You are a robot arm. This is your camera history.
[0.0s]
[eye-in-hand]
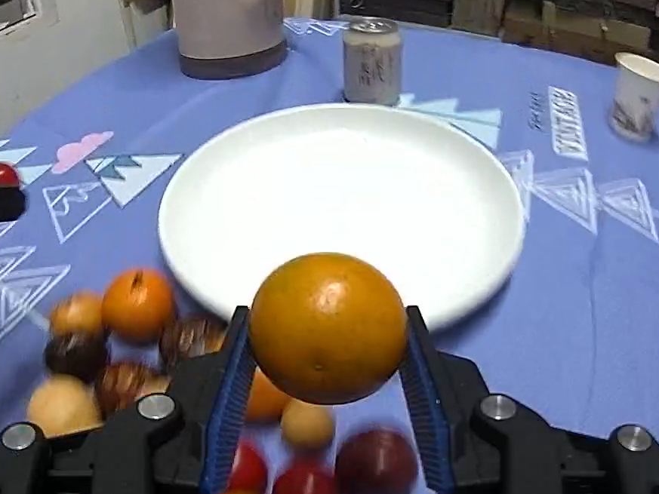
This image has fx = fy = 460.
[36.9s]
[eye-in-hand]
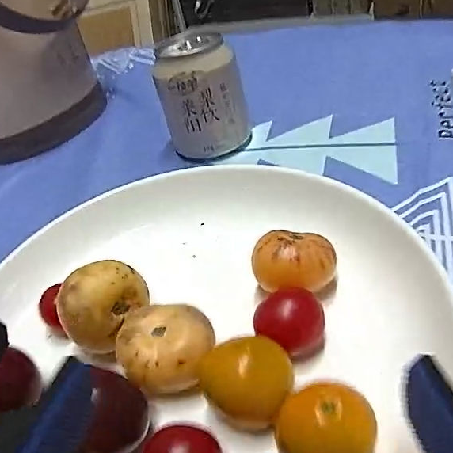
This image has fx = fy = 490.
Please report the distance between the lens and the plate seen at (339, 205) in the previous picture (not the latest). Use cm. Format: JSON {"answer_cm": 35.8}
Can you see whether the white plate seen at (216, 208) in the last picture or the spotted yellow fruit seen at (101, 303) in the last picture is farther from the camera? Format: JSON {"answer": "white plate"}
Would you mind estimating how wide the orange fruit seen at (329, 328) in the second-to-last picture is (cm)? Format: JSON {"answer_cm": 3.6}
